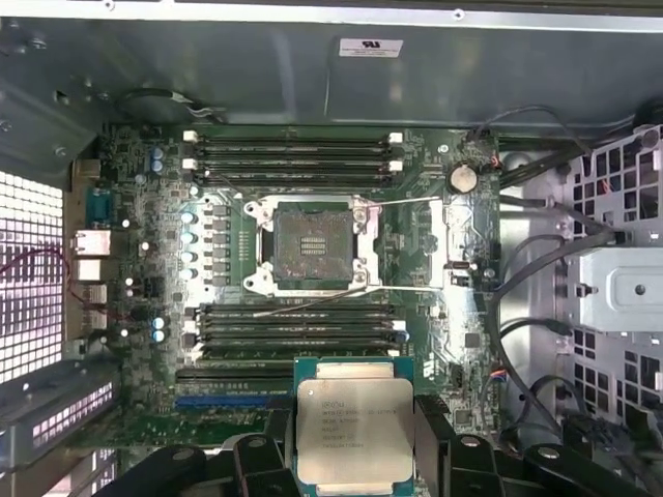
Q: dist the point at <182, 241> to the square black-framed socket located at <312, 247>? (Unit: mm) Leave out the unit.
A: 97
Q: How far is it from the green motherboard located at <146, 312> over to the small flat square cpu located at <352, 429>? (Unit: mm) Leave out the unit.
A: 216
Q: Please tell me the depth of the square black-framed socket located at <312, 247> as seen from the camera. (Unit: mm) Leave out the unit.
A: 307
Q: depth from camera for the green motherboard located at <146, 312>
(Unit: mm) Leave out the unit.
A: 303
